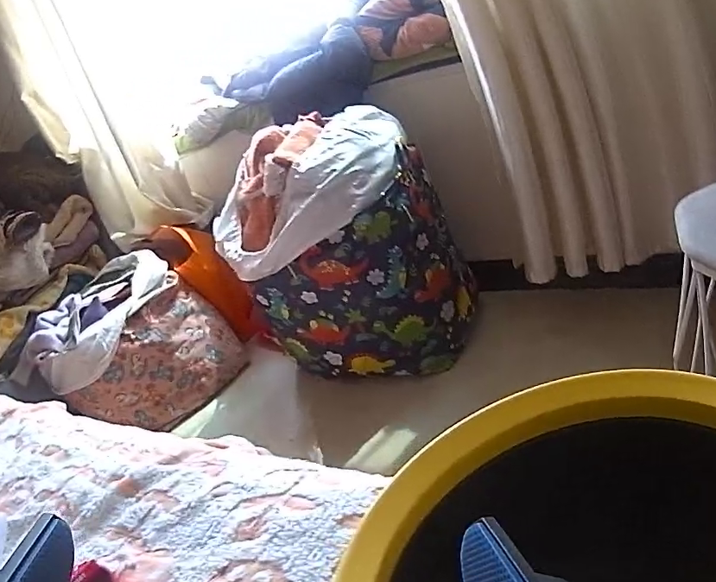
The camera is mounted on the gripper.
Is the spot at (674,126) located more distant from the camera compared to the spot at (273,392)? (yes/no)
no
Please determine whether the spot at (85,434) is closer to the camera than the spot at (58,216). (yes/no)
yes
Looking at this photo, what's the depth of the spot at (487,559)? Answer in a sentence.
The camera's distance to the spot at (487,559) comes out to 0.10 metres.
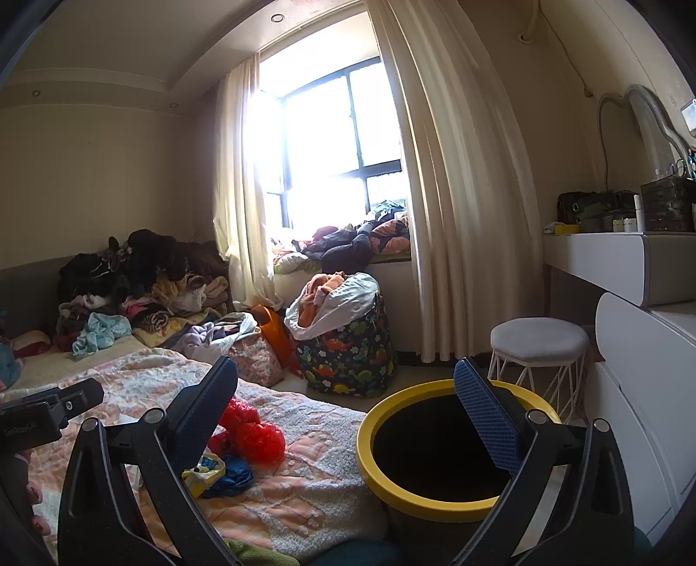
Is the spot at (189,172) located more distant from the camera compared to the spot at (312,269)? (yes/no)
yes
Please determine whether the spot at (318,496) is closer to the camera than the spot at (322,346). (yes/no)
yes
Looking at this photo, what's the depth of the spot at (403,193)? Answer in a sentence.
The camera's distance to the spot at (403,193) comes out to 2.13 metres.
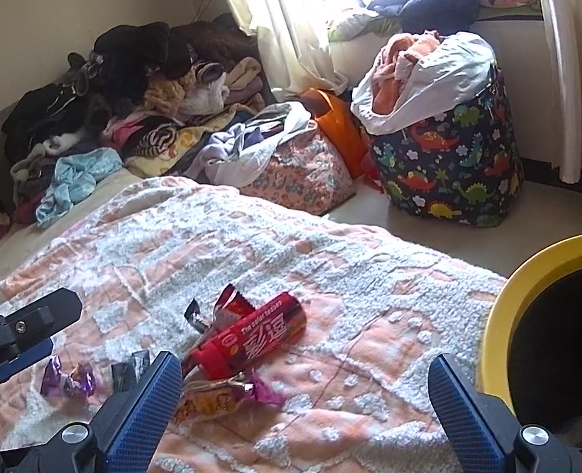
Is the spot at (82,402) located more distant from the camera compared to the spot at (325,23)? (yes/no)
no
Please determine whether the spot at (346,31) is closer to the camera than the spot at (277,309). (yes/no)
no
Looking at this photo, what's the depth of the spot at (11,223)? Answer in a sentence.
The camera's distance to the spot at (11,223) comes out to 1.49 metres.
